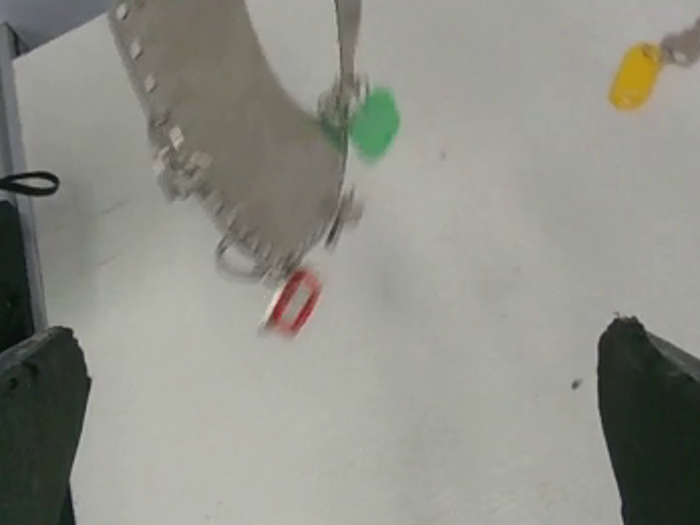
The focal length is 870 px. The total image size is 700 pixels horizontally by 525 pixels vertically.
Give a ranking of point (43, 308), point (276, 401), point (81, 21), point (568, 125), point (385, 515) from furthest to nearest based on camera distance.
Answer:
point (81, 21)
point (43, 308)
point (568, 125)
point (276, 401)
point (385, 515)

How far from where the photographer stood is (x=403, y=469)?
43.8 centimetres

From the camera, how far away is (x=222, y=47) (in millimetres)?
194

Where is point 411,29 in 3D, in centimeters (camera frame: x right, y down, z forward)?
(4.2, -16.1, 59.5)

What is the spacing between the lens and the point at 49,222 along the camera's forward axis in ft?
1.983

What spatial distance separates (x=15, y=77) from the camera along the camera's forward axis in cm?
70.2

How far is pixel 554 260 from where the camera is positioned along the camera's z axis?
0.472 metres

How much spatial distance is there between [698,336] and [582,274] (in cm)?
6.7

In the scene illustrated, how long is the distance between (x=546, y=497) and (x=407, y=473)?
2.71 inches

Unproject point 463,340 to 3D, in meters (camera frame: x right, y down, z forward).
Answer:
(0.060, 0.042, 0.464)

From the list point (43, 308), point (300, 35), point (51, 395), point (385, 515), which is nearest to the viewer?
point (51, 395)

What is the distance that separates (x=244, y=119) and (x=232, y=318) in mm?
325

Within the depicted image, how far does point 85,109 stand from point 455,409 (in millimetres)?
379

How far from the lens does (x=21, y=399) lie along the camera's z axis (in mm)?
119

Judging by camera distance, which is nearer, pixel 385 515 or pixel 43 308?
pixel 385 515

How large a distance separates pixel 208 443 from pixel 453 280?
16.2 centimetres

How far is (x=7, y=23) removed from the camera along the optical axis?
0.752 meters

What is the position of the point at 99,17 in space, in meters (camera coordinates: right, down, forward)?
(-0.208, -0.204, 0.713)

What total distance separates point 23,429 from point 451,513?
1.083 feet

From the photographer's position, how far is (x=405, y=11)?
1.988ft

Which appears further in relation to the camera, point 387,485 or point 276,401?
point 276,401

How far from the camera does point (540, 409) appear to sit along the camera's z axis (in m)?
0.433

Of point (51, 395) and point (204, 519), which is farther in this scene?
point (204, 519)
